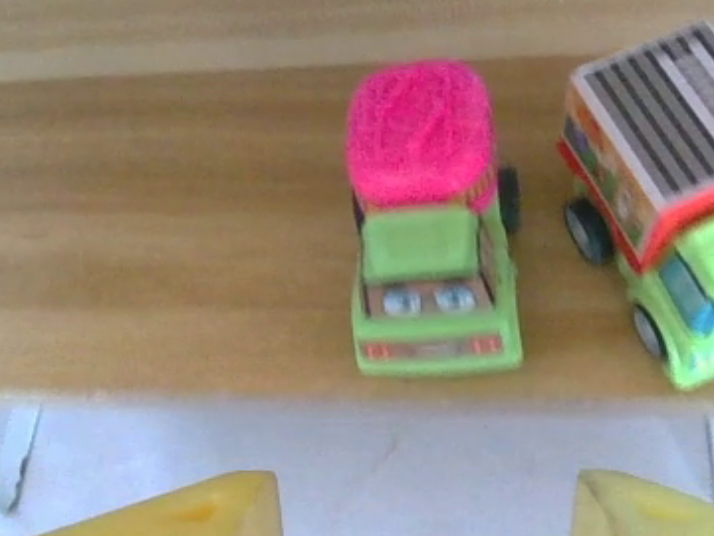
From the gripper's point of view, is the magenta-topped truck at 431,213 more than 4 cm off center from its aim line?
nope

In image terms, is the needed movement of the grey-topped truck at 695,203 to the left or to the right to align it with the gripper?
left

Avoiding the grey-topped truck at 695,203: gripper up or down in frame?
down

